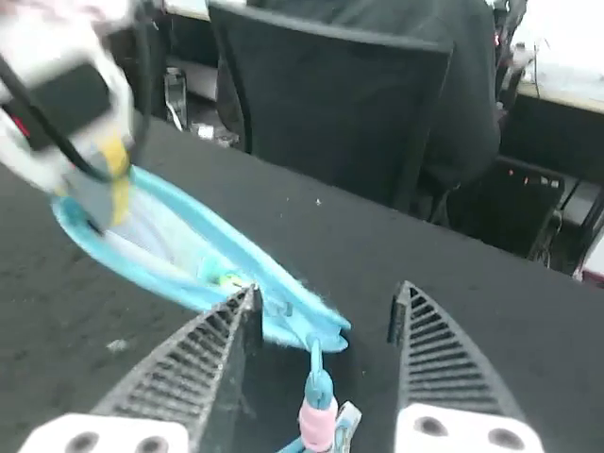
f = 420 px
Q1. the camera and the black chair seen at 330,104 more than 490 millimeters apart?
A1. Yes

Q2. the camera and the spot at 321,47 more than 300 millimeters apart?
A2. Yes

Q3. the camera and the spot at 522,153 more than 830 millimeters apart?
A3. Yes

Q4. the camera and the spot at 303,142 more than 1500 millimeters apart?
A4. No

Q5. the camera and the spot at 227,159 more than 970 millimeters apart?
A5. No

